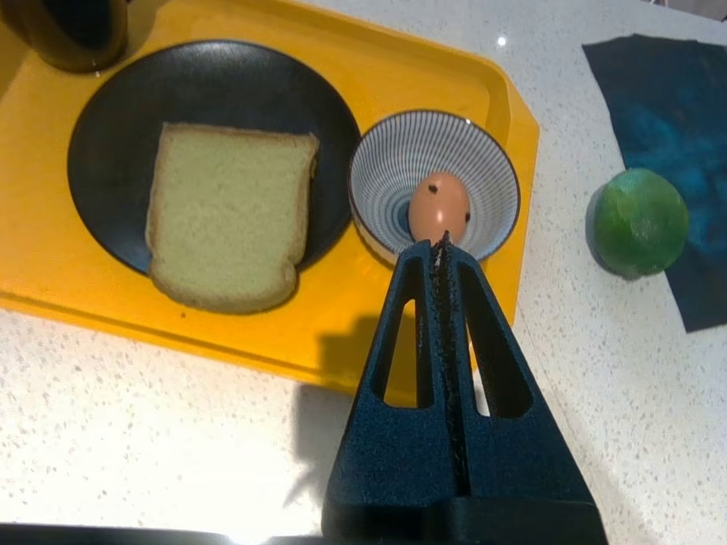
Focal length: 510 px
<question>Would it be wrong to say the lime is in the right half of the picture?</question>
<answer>no</answer>
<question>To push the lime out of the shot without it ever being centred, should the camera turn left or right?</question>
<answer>left</answer>
